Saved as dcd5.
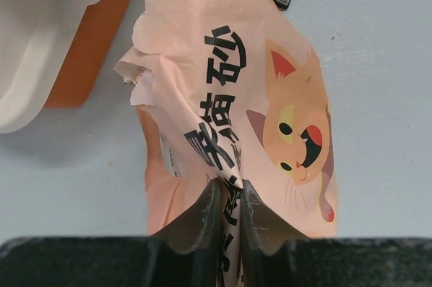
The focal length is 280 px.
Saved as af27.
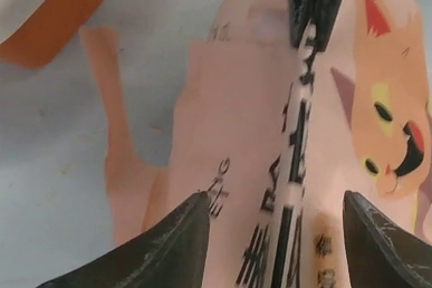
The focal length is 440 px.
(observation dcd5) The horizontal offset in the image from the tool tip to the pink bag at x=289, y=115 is 4 cm to the right.
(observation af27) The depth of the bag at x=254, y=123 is 17 cm.
